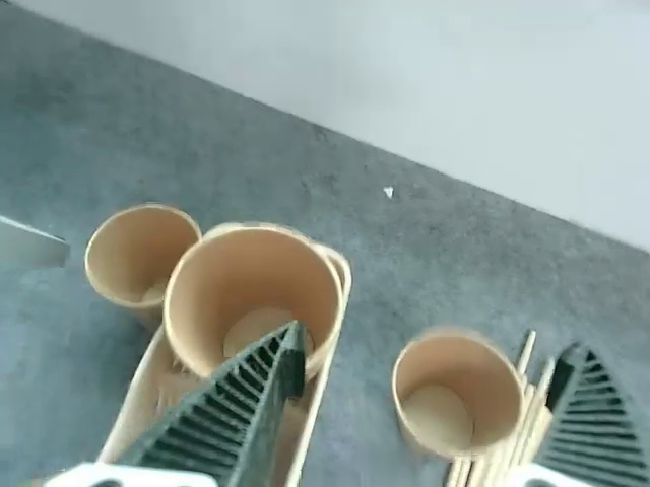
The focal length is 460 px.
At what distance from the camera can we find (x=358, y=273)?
390 mm

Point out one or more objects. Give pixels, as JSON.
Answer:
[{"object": "wooden chopsticks", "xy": [508, 446]}]

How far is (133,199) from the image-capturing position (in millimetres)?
405

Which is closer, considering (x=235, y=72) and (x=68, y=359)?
(x=68, y=359)

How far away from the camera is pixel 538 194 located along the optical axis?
1.411 ft

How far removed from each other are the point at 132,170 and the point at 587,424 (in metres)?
0.418

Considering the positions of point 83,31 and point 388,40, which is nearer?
point 388,40

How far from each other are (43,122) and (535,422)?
502 mm

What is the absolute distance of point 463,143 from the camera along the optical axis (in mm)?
424

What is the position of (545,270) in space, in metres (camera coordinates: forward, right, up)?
(0.407, 0.186, -0.023)

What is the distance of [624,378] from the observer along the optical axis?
36.3cm

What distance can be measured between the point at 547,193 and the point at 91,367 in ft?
1.338

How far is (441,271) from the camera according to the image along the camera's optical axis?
15.67 inches

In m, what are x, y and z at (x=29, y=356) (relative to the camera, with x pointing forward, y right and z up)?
(0.335, -0.223, -0.082)

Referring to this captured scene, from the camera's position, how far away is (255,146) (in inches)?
17.54

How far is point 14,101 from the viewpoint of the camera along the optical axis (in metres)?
0.450

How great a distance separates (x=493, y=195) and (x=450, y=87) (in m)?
0.116
